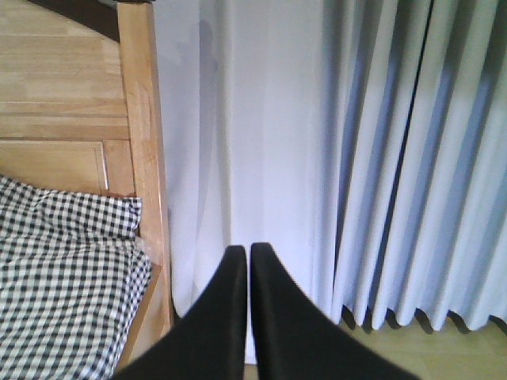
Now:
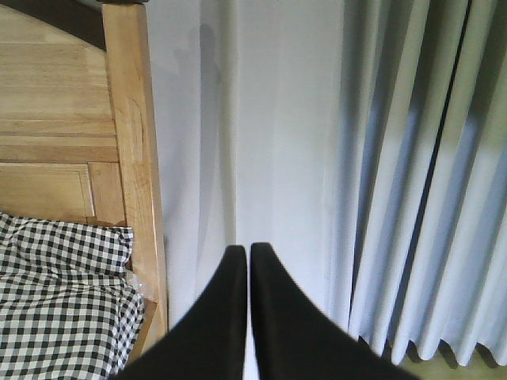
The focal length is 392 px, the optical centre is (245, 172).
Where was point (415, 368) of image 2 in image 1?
[394, 333]
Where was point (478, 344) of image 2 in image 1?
[450, 312]
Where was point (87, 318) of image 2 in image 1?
[105, 268]
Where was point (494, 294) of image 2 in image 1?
[464, 265]
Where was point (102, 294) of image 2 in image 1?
[116, 252]
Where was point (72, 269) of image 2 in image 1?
[89, 232]
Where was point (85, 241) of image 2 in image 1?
[99, 209]
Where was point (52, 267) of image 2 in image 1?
[72, 231]
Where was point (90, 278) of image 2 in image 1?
[105, 240]
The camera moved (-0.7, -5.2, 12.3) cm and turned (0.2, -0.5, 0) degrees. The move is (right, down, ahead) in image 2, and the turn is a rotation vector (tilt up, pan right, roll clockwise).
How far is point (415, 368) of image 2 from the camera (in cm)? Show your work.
In image 1: (394, 333)
Lens distortion: small
Without the rotation = (394, 333) rotated by (-0.2, 0.5, 0) degrees = (398, 335)
Parallax in y = 335 − 368 = -33 px
Pixels from centre = 335 − 172 = 163 px
Depth = (focal length × move down − pixels from centre × move ahead) ÷ parallax = (392 × (-5.2) − 163 × 12.3) ÷ (-33) = (-2038.4 − 2004.9) ÷ (-33) = -4043.3 ÷ (-33) = 122.5 cm
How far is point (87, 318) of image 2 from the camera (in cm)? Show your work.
In image 1: (105, 268)
Lens distortion: small
Without the rotation = (105, 268) rotated by (-0.2, 0.5, 0) degrees = (109, 269)
Parallax in y = 269 − 318 = -49 px
Pixels from centre = 269 − 172 = 97 px
Depth = (focal length × move down − pixels from centre × move ahead) ÷ parallax = (392 × (-5.2) − 97 × 12.3) ÷ (-49) = (-2038.4 − 1193.1) ÷ (-49) = -3231.5 ÷ (-49) = 65.9 cm
